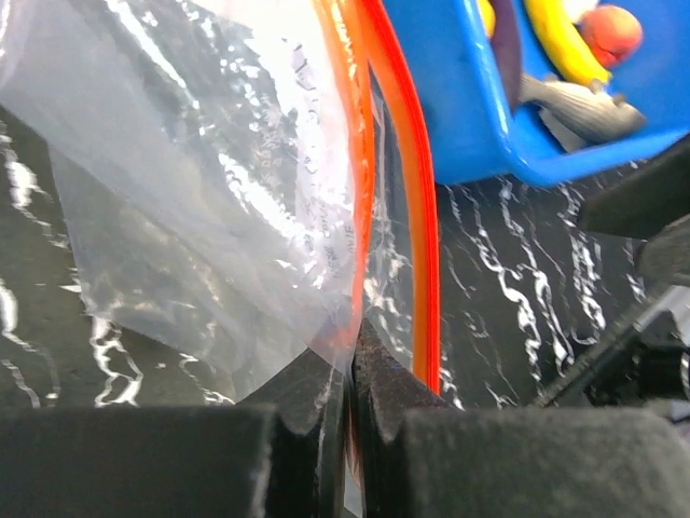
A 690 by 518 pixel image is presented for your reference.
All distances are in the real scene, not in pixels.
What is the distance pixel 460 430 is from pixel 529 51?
57.9cm

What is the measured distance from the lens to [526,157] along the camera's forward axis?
309 millimetres

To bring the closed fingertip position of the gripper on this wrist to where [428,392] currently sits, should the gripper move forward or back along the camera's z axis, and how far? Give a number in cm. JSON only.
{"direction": "back", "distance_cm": 6.4}

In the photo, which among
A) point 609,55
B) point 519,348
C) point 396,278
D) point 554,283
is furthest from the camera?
point 609,55

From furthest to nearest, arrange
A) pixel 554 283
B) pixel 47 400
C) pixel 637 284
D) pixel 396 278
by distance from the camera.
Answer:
pixel 637 284 → pixel 554 283 → pixel 396 278 → pixel 47 400

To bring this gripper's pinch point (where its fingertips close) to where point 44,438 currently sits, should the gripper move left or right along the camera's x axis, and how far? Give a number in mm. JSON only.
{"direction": "left", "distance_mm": 23}

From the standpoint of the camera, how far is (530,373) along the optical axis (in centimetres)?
45.7

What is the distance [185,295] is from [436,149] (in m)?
0.227

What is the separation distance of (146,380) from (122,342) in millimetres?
28

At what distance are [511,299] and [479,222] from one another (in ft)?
0.273

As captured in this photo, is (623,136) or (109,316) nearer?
(109,316)

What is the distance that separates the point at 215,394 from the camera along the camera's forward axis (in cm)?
31.4

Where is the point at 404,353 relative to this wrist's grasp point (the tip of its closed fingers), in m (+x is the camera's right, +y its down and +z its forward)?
(0.049, 0.059, 0.241)

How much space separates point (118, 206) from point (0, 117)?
0.081m

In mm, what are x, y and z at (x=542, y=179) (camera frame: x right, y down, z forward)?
(136, -54, 316)

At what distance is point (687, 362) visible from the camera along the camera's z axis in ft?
1.539

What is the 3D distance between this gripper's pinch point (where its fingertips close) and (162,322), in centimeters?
19.8

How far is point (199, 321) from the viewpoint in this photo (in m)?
0.316

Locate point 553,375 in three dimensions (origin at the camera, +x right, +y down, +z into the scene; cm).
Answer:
(21.6, 12.0, 47.3)

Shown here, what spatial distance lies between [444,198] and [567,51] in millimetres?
242

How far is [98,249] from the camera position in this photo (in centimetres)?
29.3

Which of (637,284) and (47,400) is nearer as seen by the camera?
(47,400)

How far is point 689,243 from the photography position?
0.157 m

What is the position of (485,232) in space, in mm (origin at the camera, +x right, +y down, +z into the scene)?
(138, -26, 454)

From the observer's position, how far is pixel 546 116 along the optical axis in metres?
0.494

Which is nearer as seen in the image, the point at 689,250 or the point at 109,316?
the point at 689,250

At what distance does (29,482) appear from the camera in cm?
3.0
